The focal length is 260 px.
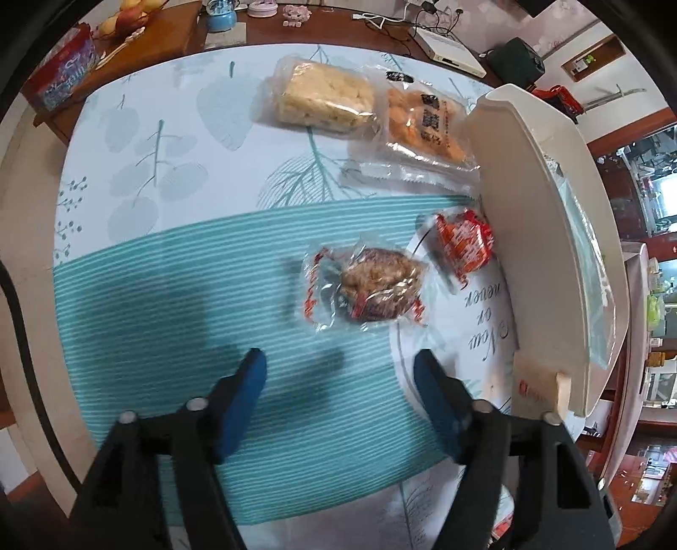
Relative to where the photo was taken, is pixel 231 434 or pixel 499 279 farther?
pixel 499 279

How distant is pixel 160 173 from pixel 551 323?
32.0cm

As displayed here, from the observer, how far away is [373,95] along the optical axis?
15.3cm

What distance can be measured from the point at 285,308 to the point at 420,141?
0.479 feet

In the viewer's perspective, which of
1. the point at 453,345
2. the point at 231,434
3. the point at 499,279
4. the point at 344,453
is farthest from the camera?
the point at 499,279

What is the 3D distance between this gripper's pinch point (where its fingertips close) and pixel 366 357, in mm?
38

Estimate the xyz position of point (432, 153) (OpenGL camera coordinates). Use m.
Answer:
(0.069, 0.096, -0.160)

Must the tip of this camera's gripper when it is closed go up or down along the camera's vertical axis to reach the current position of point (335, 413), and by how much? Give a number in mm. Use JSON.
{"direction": "down", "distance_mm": 46}

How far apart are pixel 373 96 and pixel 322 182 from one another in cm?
8.1

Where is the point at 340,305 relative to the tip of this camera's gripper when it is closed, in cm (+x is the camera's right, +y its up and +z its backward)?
(0.3, 2.4, -3.0)

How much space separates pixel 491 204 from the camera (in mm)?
193

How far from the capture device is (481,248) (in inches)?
6.35

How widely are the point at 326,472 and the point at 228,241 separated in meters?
0.17

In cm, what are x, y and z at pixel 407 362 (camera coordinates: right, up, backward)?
(4.9, -5.2, -16.9)

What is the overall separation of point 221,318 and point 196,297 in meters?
0.02

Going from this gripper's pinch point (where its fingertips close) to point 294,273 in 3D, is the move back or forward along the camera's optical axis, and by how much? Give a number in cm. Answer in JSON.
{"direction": "forward", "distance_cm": 2.4}

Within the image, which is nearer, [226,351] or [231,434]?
[231,434]

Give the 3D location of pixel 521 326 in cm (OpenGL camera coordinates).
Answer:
(17.4, -3.7, -19.8)

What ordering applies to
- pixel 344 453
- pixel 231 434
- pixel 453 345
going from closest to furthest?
pixel 231 434
pixel 344 453
pixel 453 345

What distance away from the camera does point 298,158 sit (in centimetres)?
16.2

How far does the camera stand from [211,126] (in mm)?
147

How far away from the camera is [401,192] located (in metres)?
0.18

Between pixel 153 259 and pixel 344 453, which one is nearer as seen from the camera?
pixel 153 259

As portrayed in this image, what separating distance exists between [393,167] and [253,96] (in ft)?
0.41

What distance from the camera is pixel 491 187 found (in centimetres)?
18.6

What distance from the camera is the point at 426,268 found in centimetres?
17.1

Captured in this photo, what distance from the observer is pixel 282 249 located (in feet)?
0.51
